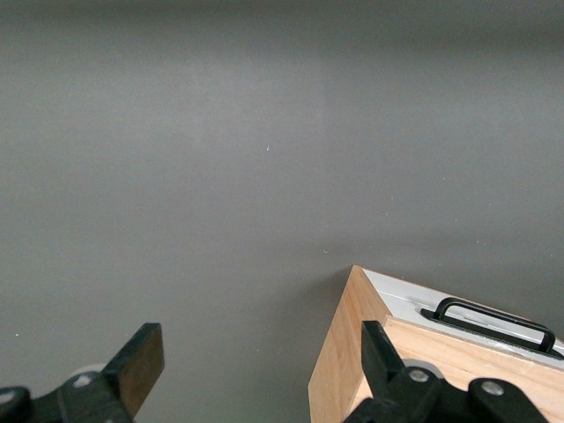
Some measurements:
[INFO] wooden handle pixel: Not visible
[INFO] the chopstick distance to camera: No chopstick visible
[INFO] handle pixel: (x=499, y=315)
